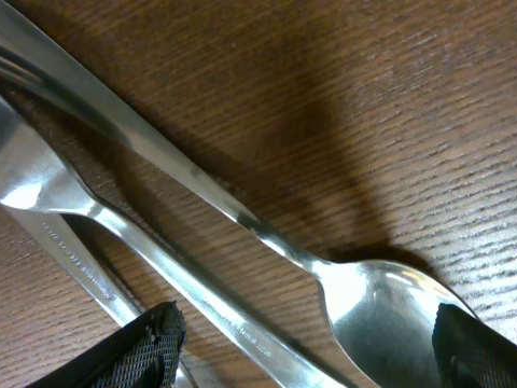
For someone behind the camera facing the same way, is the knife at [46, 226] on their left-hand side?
yes
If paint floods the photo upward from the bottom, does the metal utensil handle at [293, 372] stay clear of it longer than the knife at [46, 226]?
no
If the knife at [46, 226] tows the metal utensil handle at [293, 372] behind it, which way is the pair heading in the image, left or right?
left
